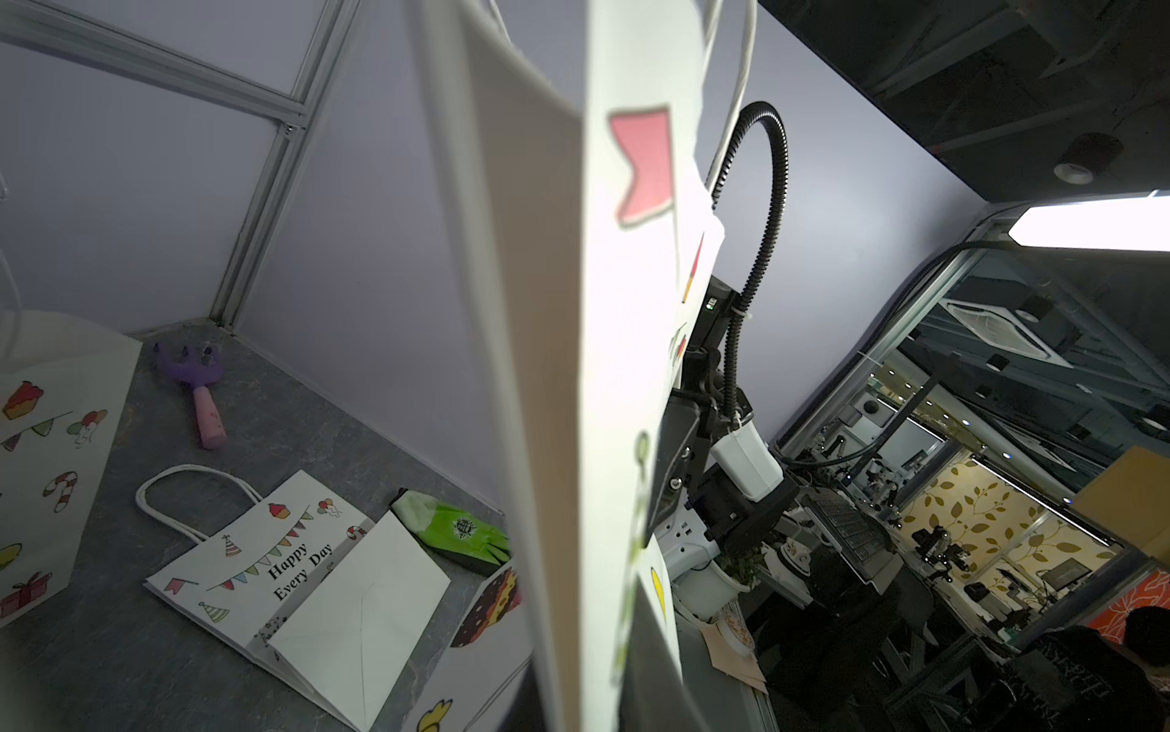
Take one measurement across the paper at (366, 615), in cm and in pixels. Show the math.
True size ≈ 14.0 cm
Edge pixels: (325, 578), (409, 654)
Size in pixels = √((409 - 325)² + (654 - 578)²) = 113 px
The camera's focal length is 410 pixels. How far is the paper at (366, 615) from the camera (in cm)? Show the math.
Depth = focal length · true size / size in pixels = 410 · 14.0 / 113 = 50.8 cm
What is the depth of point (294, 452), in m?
0.641
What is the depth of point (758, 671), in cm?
90.3
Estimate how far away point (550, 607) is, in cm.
6.2
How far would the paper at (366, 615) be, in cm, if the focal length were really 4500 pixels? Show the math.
Depth = focal length · true size / size in pixels = 4500 · 14.0 / 113 = 557.5 cm
